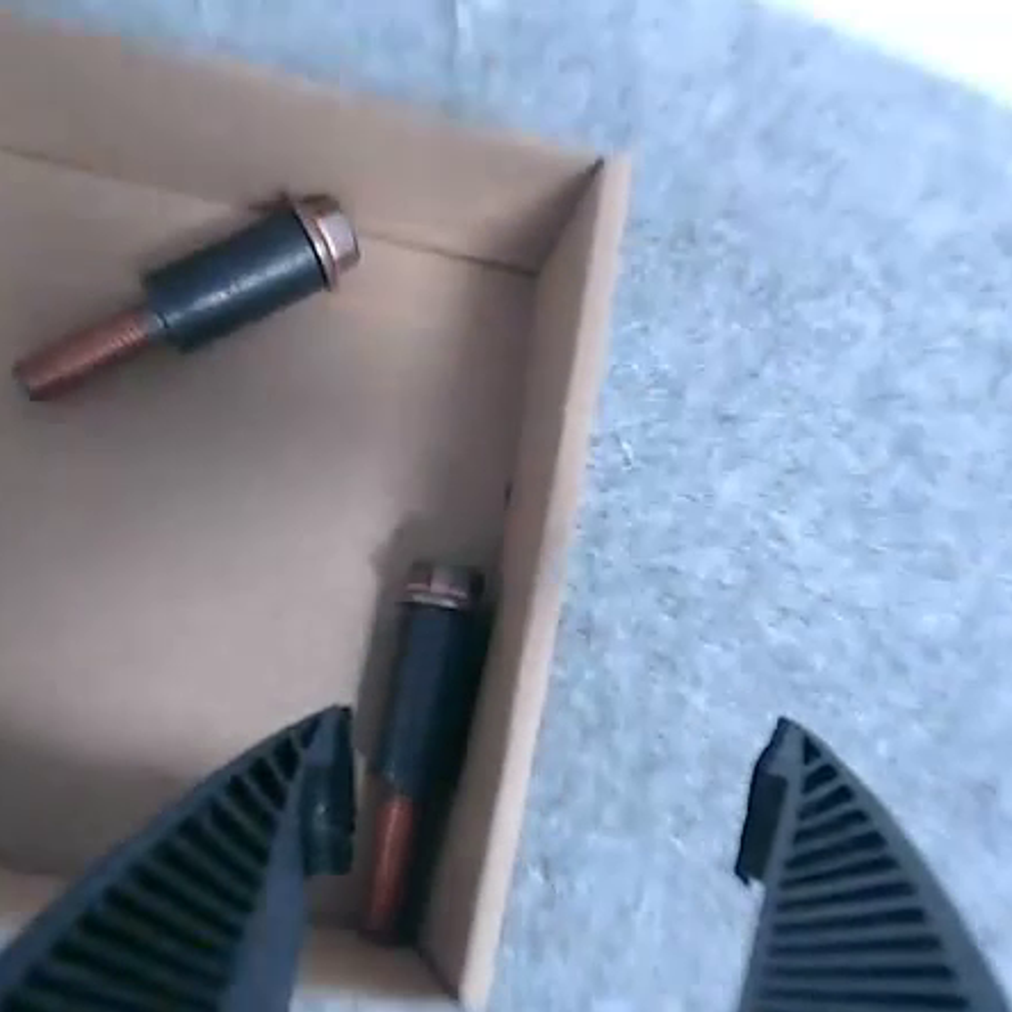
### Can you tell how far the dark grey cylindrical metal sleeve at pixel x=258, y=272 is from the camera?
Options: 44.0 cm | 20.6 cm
20.6 cm

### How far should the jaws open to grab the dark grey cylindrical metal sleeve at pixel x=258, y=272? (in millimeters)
16 mm

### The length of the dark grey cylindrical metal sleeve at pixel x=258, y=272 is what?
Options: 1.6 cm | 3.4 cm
3.4 cm

